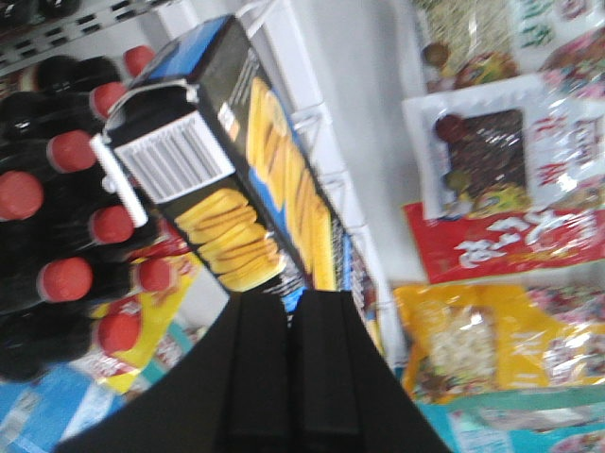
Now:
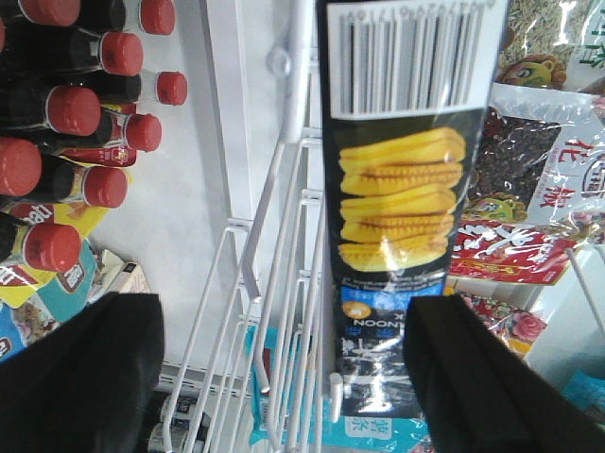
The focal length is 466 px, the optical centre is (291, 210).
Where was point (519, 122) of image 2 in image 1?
[483, 117]
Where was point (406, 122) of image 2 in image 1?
[196, 194]
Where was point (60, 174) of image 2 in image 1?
[117, 275]
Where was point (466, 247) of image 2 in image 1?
[507, 243]
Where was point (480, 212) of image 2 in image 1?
[485, 208]
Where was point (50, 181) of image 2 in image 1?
[111, 282]
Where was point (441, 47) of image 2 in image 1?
[185, 149]
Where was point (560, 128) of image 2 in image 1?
[522, 112]
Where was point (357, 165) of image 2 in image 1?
[189, 227]
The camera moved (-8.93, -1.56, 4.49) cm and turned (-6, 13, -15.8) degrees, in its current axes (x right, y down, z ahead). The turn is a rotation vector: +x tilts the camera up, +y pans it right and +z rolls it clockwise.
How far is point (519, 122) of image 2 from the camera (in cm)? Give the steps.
In image 1: (483, 117)
Lens distortion: small
Corrected for the turn = (483, 117) rotated by (6, -13, 15.8) degrees = (395, 113)
Disparity in x = 395 − 519 = -124 px
Pixels from centre = 395 − 291 = 104 px
Depth = (focal length × move right − pixels from centre × move ahead) ÷ disparity = (466 × (-8.93) − 104 × 4.49) ÷ (-124) = (-4161.38 − 466.96) ÷ (-124) = -4628.34 ÷ (-124) = 37.3 cm
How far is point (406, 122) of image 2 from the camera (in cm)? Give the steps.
In image 1: (196, 194)
Lens distortion: small
Corrected for the turn = (196, 194) rotated by (6, -13, 15.8) degrees = (94, 99)
Disparity in x = 94 − 406 = -312 px
Pixels from centre = 94 − 291 = -197 px
Depth = (focal length × move right − pixels from centre × move ahead) ÷ disparity = (466 × (-8.93) − (-197) × 4.49) ÷ (-312) = (-4161.38 − (-884.53)) ÷ (-312) = -3276.85 ÷ (-312) = 10.5 cm
